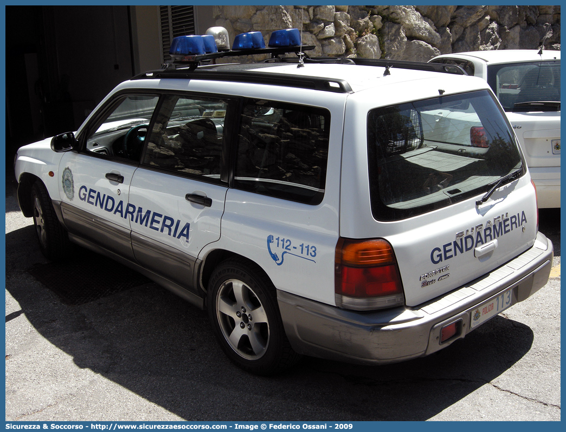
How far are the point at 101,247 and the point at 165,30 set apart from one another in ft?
22.7

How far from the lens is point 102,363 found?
11.0 feet

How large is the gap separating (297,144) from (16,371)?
2.31 metres

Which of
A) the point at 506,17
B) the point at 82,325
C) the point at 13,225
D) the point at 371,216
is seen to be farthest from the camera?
the point at 506,17

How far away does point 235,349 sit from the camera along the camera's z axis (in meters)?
3.22

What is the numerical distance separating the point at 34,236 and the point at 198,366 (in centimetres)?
338

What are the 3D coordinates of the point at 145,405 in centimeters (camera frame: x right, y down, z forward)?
(-78, 107, 293)

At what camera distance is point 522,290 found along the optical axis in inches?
121

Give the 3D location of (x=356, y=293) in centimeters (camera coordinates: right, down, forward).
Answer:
(35, 37, 250)

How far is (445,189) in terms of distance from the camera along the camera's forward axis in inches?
108

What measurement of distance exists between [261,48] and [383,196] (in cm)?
213

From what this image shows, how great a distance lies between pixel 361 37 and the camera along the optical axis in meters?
9.04

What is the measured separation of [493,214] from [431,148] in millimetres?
537

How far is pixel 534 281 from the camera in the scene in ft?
10.3

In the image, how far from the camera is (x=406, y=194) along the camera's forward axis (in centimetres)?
259

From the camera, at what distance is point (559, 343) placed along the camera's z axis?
133 inches

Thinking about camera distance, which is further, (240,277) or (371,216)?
(240,277)

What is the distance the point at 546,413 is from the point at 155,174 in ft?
8.96

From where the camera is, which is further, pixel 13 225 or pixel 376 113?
pixel 13 225

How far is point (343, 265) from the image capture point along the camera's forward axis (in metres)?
2.48

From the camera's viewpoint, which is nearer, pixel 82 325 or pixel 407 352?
pixel 407 352

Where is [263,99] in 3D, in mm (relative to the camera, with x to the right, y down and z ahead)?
(-108, -656, 2904)

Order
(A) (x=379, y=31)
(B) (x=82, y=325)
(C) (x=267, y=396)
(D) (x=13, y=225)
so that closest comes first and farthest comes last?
1. (C) (x=267, y=396)
2. (B) (x=82, y=325)
3. (D) (x=13, y=225)
4. (A) (x=379, y=31)
